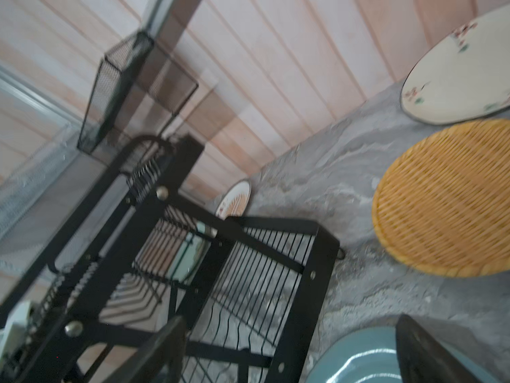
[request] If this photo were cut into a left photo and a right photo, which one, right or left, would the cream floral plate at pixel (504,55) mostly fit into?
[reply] Right.
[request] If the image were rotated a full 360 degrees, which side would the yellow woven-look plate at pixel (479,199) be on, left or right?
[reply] Right.
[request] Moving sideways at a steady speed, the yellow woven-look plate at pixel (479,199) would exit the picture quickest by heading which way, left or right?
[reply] Right.
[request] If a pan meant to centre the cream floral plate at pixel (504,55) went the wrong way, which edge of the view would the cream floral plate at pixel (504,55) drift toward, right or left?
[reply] Right.
